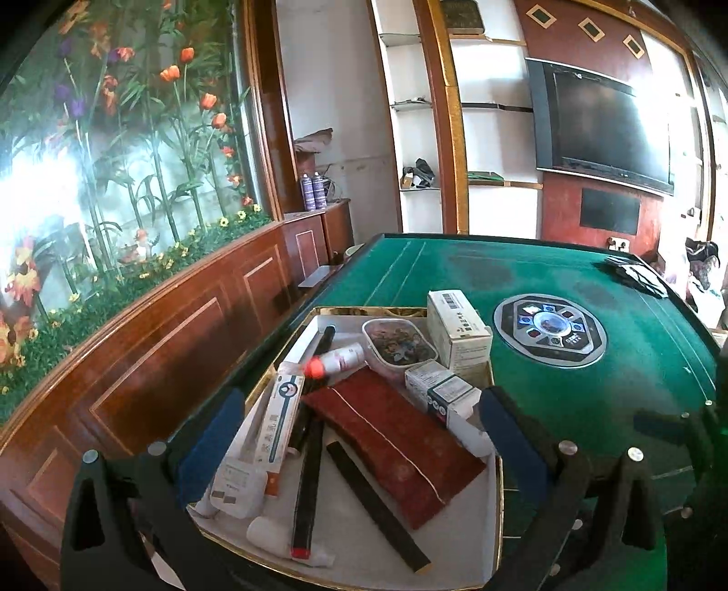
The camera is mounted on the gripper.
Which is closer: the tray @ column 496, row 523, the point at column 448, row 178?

the tray @ column 496, row 523

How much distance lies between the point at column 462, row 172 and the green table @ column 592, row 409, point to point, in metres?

1.539 metres

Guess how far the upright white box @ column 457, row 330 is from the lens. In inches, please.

10.0 inches

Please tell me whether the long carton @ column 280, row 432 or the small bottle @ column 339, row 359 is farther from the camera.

the small bottle

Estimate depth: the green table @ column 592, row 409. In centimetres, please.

21.1 centimetres

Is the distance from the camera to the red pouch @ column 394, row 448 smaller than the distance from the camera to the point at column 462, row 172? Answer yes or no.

yes

